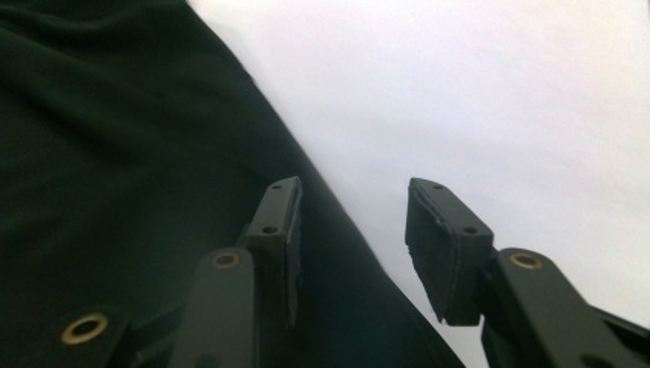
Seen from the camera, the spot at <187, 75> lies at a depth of 17.7 cm.
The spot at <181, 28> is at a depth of 19.2 cm.
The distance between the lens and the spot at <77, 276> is 11.2 cm.
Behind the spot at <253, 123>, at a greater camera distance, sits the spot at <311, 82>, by 4.0 cm.
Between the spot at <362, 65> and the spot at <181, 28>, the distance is 11.0 cm.
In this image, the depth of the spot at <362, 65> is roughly 21.2 cm.
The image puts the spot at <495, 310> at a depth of 6.6 cm.
